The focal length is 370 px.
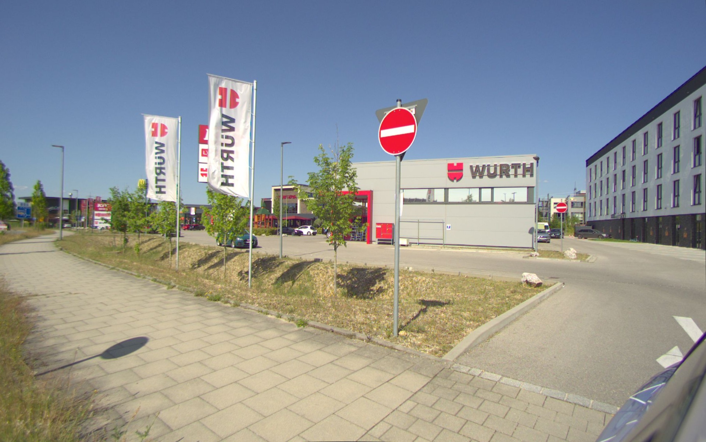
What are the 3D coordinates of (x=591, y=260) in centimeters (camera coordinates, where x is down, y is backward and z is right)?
(206, -1778, 1183)

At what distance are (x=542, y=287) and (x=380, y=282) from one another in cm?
539

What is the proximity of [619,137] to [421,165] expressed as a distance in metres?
42.2

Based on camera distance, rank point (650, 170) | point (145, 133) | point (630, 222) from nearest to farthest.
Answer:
point (145, 133)
point (650, 170)
point (630, 222)

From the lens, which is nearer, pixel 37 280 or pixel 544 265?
pixel 37 280

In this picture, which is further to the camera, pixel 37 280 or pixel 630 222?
pixel 630 222

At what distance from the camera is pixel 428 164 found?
2895 cm

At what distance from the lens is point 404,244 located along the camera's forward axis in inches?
1124

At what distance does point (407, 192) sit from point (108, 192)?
29887 millimetres

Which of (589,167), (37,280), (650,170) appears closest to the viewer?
(37,280)

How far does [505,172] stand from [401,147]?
24525mm

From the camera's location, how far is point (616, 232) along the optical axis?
54.2 metres

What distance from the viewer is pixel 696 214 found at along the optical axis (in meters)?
31.6

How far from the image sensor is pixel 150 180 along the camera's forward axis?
17.7 m

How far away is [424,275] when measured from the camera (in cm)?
1277

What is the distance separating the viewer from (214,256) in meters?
23.1

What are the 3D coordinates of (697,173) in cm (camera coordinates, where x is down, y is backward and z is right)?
(-363, -3162, 3022)

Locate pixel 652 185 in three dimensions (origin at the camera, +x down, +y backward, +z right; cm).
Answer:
(-335, -4094, 3416)

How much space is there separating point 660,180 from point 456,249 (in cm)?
3006

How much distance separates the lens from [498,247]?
2580 cm

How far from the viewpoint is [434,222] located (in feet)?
94.1

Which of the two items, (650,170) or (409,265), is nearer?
(409,265)

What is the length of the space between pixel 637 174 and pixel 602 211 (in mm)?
17124
